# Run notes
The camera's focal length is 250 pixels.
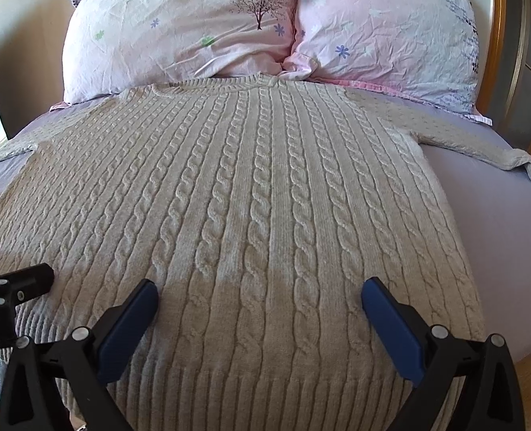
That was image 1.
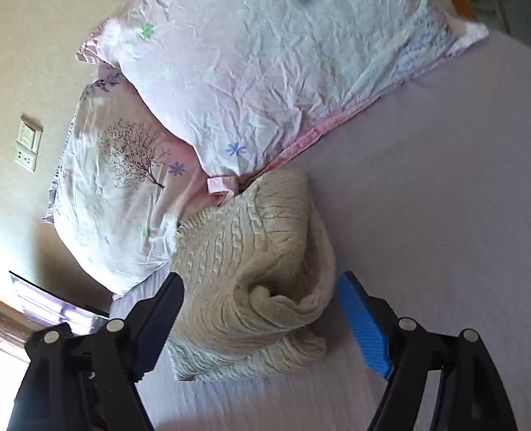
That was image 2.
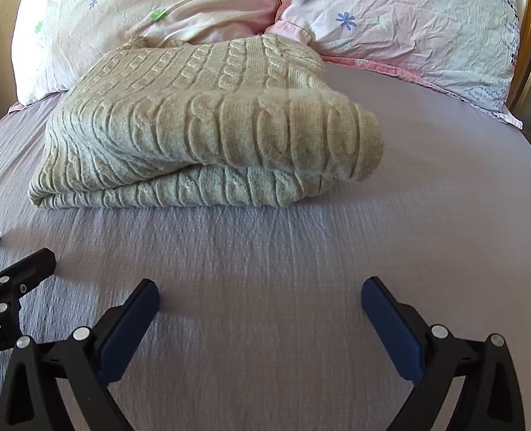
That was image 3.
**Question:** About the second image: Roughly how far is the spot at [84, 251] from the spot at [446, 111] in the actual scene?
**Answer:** 716 mm or so.

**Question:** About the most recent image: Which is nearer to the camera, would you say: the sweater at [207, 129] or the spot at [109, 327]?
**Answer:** Going with the spot at [109, 327].

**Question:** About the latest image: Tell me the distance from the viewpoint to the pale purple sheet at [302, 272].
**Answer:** I'd estimate 115 mm.

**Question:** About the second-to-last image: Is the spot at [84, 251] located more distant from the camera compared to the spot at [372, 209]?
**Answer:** Yes

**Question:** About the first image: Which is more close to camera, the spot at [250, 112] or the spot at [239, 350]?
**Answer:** Looks like the spot at [239, 350].

